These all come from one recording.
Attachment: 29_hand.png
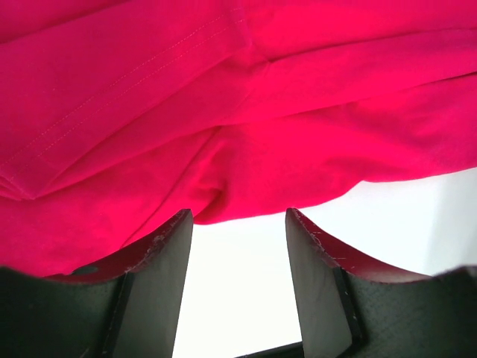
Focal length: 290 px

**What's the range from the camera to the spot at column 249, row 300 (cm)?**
28.0 cm

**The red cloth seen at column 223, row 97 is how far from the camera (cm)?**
18.7 cm

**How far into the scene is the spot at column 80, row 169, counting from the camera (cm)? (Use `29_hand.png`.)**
16.4 cm

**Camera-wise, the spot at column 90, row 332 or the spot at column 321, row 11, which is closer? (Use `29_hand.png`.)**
the spot at column 90, row 332

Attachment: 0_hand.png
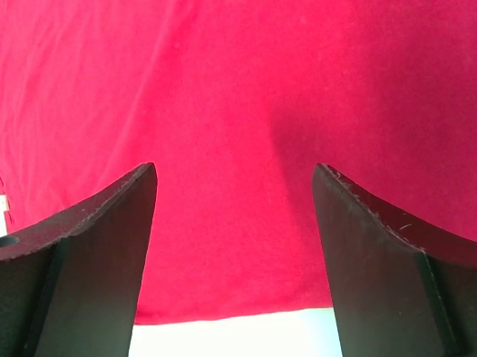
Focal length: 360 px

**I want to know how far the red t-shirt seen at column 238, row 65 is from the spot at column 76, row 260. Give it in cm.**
16.8 cm

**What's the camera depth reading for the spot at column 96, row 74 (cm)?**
31.8 cm

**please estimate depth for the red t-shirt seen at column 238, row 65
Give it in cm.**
22.2 cm

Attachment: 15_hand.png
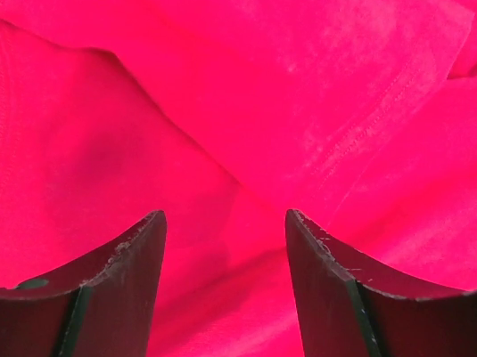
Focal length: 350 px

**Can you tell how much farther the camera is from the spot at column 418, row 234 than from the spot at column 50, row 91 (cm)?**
5.4 cm

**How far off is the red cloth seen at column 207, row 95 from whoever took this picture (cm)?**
17.2 cm

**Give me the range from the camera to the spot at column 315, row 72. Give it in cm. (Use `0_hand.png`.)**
19.2 cm

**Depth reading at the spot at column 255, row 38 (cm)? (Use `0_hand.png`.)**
21.4 cm

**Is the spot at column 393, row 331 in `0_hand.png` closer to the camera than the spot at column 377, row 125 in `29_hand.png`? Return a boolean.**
true

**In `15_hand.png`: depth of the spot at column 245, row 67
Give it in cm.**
17.4 cm

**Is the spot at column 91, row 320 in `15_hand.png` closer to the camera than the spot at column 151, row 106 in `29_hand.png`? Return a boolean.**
true

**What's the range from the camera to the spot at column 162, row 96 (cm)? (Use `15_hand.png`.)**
16.6 cm

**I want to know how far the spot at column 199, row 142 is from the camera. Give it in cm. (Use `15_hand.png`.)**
17.4 cm

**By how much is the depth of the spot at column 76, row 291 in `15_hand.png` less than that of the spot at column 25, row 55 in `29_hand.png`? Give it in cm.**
7.1 cm

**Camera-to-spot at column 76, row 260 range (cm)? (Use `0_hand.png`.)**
8.6 cm

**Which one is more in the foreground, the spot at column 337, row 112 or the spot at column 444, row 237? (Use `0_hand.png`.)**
the spot at column 444, row 237

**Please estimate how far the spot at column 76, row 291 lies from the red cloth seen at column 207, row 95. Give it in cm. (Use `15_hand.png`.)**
12.5 cm

